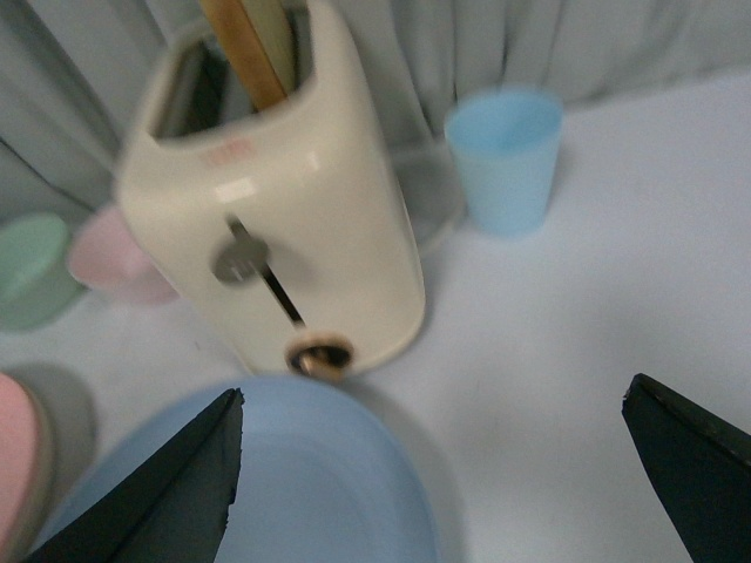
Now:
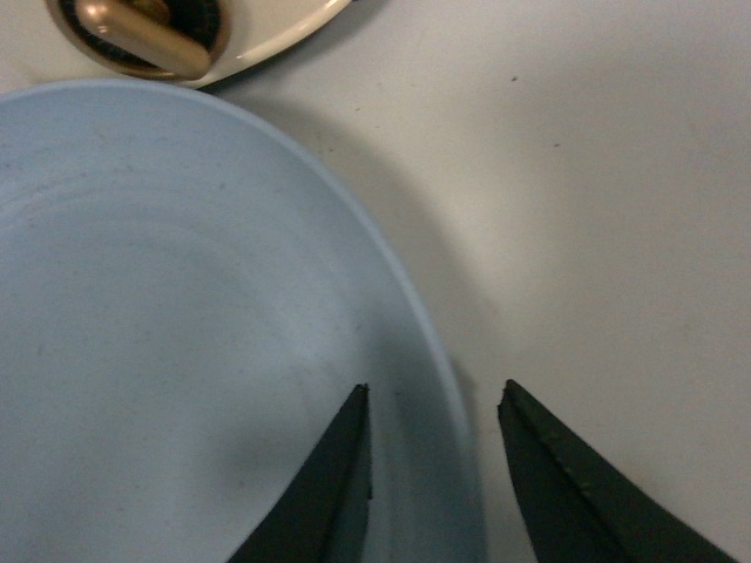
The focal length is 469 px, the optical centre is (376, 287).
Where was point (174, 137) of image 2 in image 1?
[316, 404]
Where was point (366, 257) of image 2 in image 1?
[403, 475]
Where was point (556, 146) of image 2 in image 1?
[497, 424]
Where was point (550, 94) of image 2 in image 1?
[496, 397]
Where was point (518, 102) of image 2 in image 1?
[480, 399]
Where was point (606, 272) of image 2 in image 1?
[517, 492]
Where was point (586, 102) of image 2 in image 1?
[512, 403]
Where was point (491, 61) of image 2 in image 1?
[468, 376]
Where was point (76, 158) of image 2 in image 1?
[264, 406]
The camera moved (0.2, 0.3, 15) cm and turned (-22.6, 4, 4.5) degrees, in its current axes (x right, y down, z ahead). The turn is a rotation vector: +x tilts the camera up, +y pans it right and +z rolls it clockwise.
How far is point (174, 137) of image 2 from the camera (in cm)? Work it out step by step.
Match in image 1: (316, 404)
Lens distortion: small
Without the rotation = (316, 404) rotated by (22.6, -4, -4.5) degrees = (286, 222)
Disparity in x = 286 − 174 = 112 px
Pixels from centre = 286 − 376 = -90 px
Depth = (focal length × move right − pixels from centre × move ahead) ÷ disparity = (469 × 0.2 − (-90) × 15) ÷ 112 = (93.8 − (-1350)) ÷ 112 = 1443.8 ÷ 112 = 12.9 cm
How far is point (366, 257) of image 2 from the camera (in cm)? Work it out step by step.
Match in image 1: (403, 475)
Lens distortion: small
Without the rotation = (403, 475) rotated by (22.6, -4, -4.5) degrees = (376, 280)
Disparity in y = 280 − 257 = 23 px
Pixels from centre = 280 − 287 = -7 px
Depth = (focal length × move down − pixels from centre × move ahead) ÷ disparity = (469 × 0.3 − (-7) × 15) ÷ 23 = (140.7 − (-105)) ÷ 23 = 245.7 ÷ 23 = 10.7 cm
